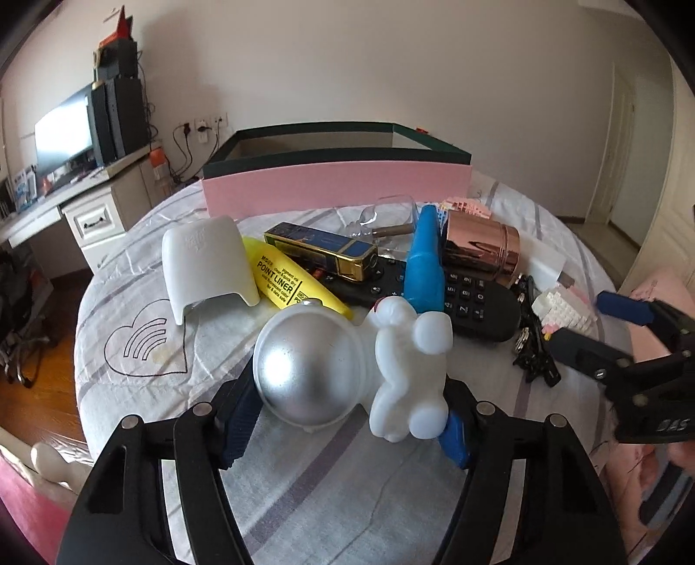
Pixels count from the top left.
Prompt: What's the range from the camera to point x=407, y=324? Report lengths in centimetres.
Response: Looks like 8.1 centimetres.

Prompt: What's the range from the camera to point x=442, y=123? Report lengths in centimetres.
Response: Looks like 126.4 centimetres.

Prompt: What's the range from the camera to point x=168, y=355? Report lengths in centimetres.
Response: Looks like 11.7 centimetres.

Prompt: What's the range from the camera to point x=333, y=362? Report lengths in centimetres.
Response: Looks like 8.1 centimetres.

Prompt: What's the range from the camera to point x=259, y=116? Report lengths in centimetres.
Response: Looks like 106.6 centimetres.

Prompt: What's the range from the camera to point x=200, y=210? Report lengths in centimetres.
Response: Looks like 25.3 centimetres.

